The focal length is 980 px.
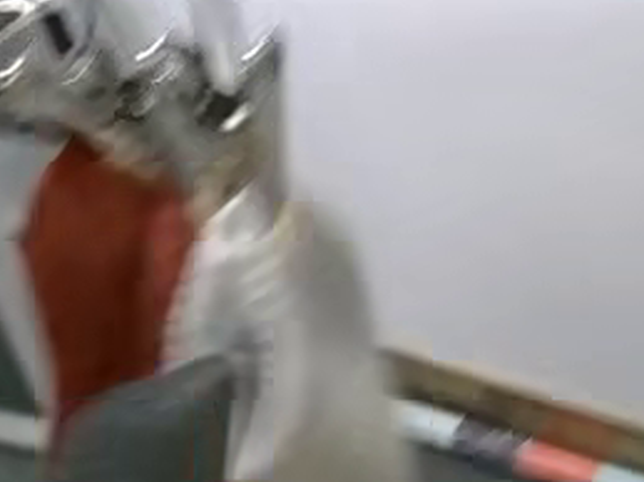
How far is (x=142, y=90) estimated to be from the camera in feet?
0.62

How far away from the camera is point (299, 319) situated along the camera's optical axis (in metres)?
0.20

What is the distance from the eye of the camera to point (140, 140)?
193 mm

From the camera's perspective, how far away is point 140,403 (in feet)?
0.30

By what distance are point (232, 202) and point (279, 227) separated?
1.1cm

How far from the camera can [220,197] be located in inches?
8.01

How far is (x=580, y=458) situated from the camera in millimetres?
1222

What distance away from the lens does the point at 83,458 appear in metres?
0.08

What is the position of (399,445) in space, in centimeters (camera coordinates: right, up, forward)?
(2.0, -5.1, 24.2)

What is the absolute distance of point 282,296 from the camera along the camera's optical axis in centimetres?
20.3

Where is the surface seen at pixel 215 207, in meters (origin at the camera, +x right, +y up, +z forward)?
(-0.021, 0.007, 0.205)

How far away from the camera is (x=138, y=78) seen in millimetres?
189

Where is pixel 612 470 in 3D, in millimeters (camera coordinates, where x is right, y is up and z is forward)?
(370, -292, 1195)

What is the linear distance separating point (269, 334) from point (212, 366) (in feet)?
0.33
